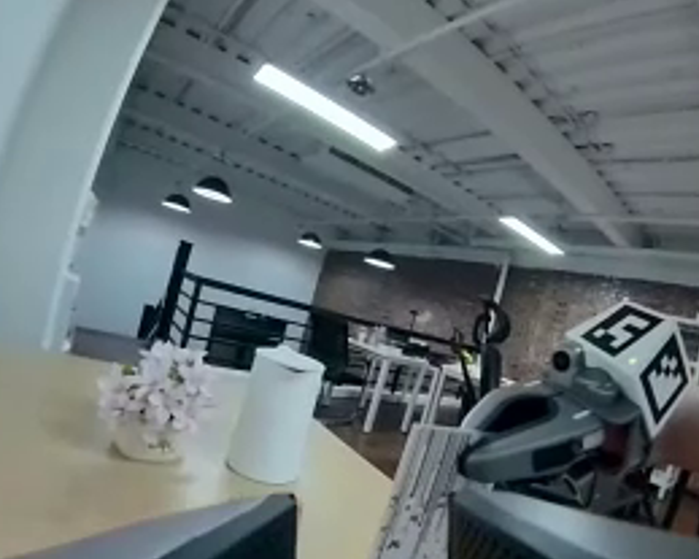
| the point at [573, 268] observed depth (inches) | 176.7 |
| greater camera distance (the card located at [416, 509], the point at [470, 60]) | point at [470, 60] |
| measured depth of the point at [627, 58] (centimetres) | 212.2 |
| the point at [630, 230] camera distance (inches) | 162.1 |
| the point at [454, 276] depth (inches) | 186.0 |
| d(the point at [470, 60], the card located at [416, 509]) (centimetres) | 286.5 |
